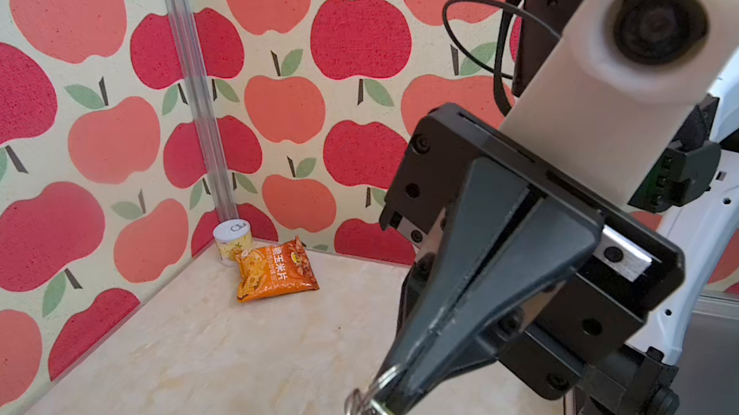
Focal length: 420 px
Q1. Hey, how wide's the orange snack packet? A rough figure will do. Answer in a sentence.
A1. I'd estimate 0.13 metres.

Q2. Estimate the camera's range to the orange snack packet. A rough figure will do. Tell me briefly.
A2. Close to 0.79 metres.

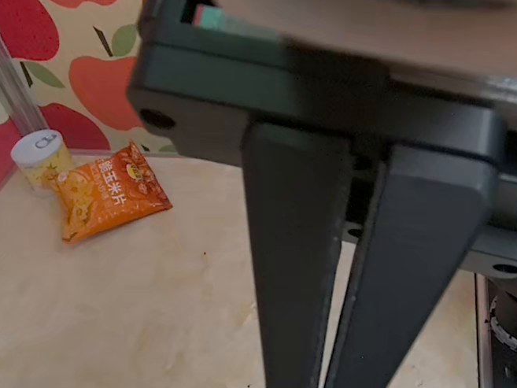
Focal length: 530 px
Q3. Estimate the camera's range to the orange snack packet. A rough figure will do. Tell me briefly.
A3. Close to 0.73 metres.

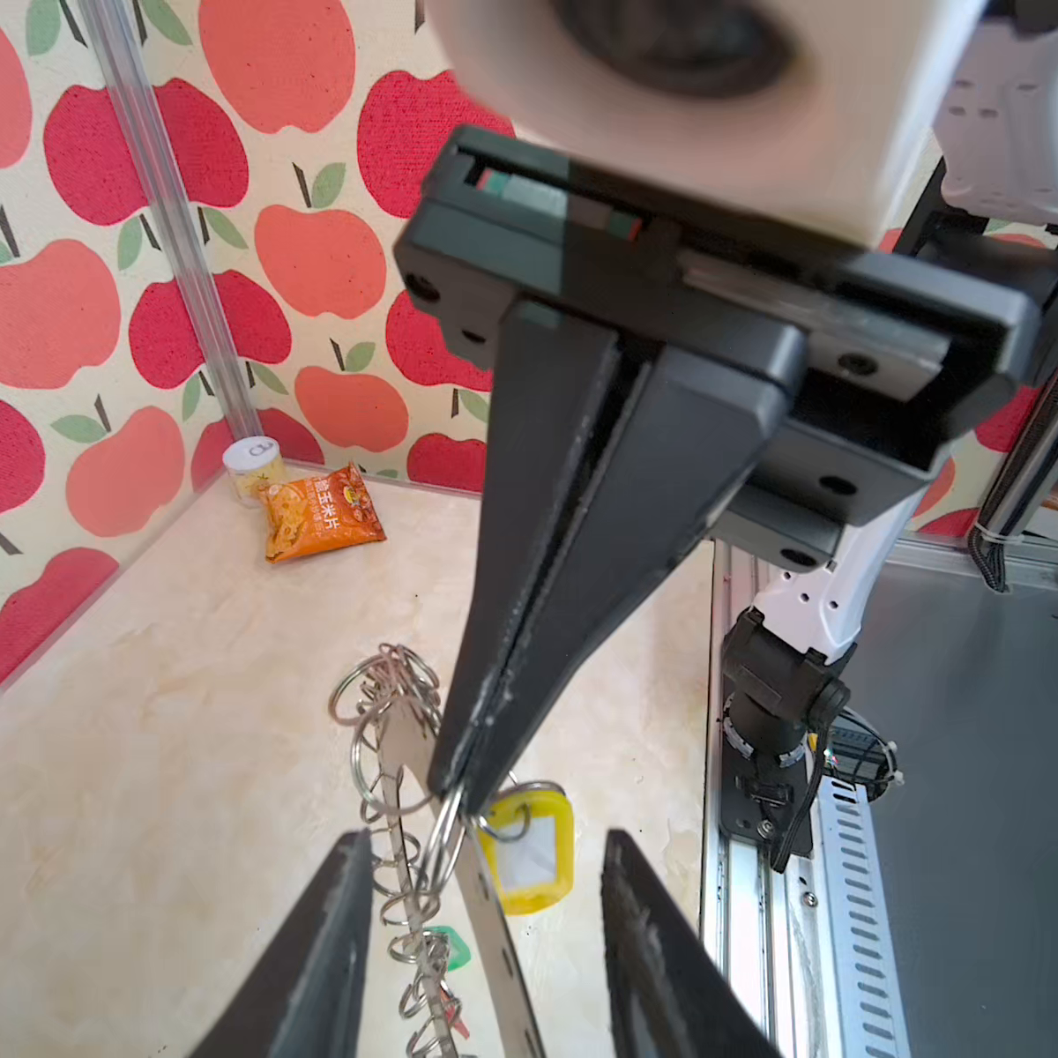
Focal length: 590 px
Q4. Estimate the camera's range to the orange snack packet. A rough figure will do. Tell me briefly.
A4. Close to 0.75 metres.

